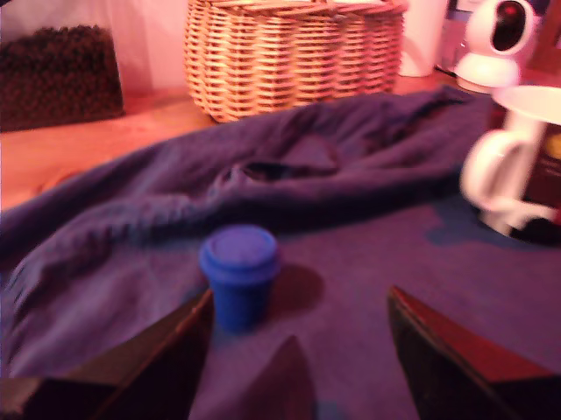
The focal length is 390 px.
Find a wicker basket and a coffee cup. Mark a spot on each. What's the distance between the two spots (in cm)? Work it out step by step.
Wicker basket: at (261, 56), depth ≈ 33.4 cm
Coffee cup: at (511, 172), depth ≈ 23.5 cm
Gap in the image plane ≈ 18.7 cm
Depth gap = 33.4 - 23.5 = 9.9 cm
Total distance = √(gap in the image plane² + depth gap²) = √(18.7² + 9.9²) = 21.2 cm
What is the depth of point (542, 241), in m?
0.25
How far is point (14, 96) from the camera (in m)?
0.36
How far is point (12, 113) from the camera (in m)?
0.37
